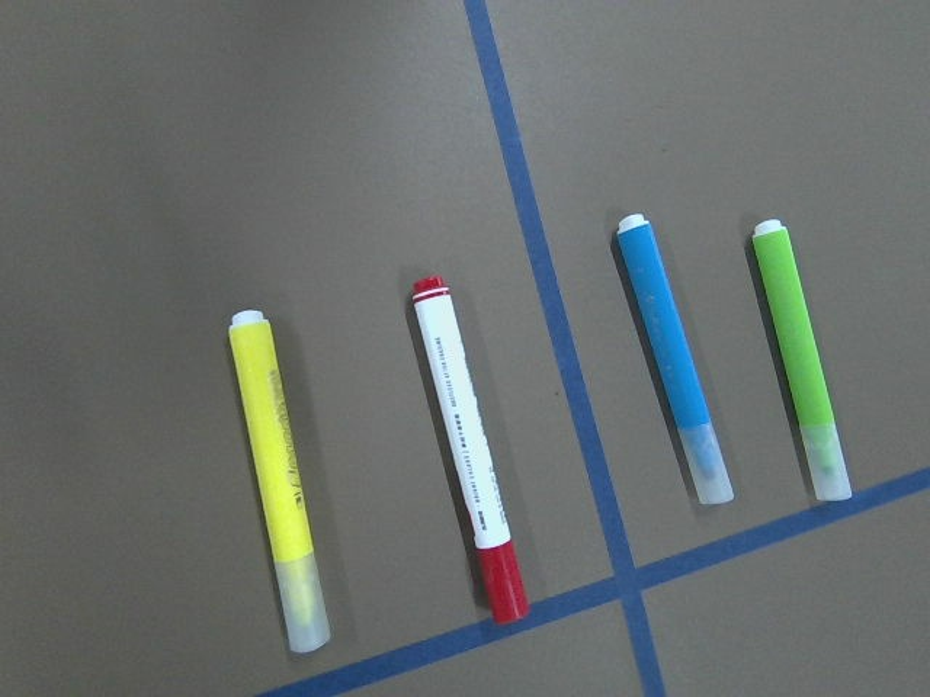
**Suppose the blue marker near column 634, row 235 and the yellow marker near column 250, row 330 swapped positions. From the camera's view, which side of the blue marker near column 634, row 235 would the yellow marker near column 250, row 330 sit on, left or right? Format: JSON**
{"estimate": "right"}

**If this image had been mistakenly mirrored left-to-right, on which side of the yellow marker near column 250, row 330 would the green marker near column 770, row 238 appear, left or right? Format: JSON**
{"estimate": "left"}

